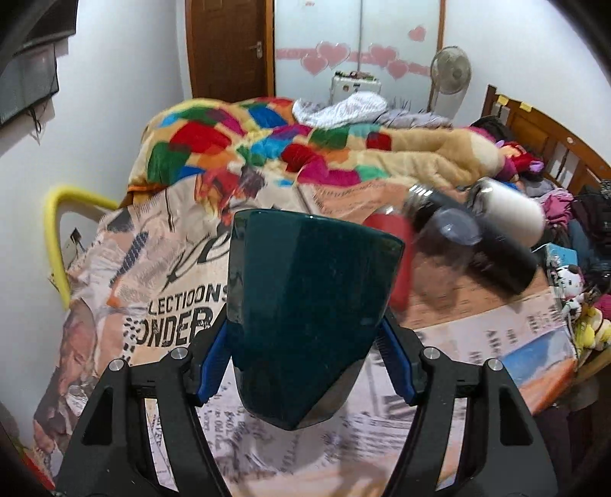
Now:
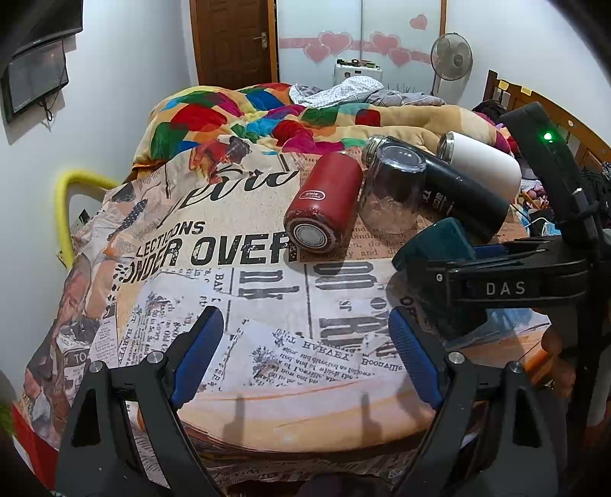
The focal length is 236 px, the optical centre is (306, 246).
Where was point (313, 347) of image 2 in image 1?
[379, 423]
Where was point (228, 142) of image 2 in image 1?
[239, 173]
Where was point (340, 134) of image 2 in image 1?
[353, 161]
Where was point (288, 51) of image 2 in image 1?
[284, 62]
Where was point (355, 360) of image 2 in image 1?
hidden
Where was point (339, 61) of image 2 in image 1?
[337, 74]
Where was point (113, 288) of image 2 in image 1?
[125, 347]
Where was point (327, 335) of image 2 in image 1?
[392, 410]
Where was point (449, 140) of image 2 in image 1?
[483, 190]
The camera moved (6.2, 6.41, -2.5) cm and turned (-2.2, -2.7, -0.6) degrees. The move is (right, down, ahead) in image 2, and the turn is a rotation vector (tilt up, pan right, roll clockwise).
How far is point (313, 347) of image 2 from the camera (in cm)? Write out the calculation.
In image 1: (379, 423)
Lens distortion: too large to triangulate
Estimated depth ≈ 17.8 cm
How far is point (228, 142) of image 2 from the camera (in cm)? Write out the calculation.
In image 1: (239, 173)
Lens distortion: too large to triangulate
Estimated depth ≈ 45.9 cm
